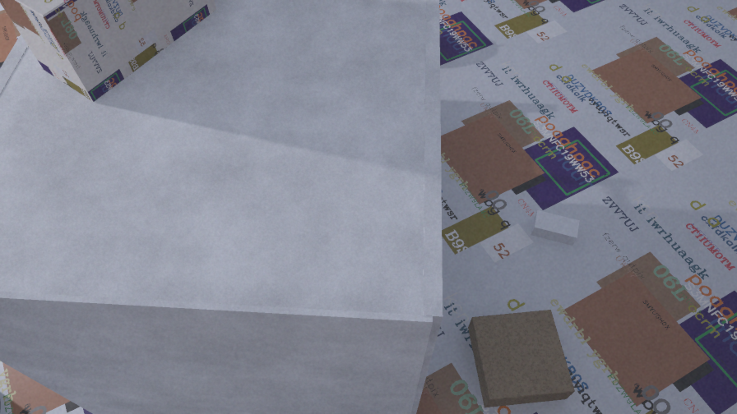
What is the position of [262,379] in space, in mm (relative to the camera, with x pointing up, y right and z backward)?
(-136, -83, -440)

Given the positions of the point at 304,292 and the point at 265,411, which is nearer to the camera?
the point at 304,292

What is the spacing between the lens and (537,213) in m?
0.753

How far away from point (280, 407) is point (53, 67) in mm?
337

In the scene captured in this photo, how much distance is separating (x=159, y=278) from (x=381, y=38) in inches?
9.89

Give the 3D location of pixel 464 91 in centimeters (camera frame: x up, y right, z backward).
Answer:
(18.6, 15.4, -90.6)

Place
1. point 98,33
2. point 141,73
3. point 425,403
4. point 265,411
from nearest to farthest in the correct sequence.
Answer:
point 98,33 → point 141,73 → point 265,411 → point 425,403

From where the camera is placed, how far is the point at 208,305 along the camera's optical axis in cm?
32.6

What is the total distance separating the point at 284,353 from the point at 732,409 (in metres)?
0.546

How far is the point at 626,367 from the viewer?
66.0 centimetres

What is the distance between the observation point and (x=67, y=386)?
497 millimetres

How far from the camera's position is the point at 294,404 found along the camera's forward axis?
1.643ft

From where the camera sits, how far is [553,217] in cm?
75.0

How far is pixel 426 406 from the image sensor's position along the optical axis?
63.7 centimetres

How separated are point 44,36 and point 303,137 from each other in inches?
7.22

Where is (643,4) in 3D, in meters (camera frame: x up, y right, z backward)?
(0.369, 0.500, -1.022)

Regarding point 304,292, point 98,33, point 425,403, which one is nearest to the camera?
point 304,292

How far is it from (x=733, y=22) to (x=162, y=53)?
0.999 metres

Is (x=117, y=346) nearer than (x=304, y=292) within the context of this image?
No

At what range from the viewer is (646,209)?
78.0 centimetres

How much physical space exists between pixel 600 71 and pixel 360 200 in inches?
28.28

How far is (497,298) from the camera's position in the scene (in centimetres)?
70.9
